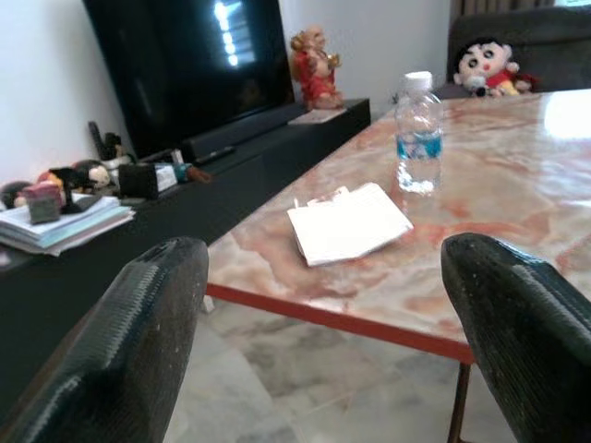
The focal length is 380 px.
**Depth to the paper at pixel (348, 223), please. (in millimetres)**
400 mm.

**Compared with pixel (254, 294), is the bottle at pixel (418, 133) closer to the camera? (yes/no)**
No.

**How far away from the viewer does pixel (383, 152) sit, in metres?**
0.668 m.

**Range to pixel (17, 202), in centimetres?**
108.6 cm.

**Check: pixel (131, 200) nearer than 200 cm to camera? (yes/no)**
Yes.

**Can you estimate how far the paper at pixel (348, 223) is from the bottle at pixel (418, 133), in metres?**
0.149 m.

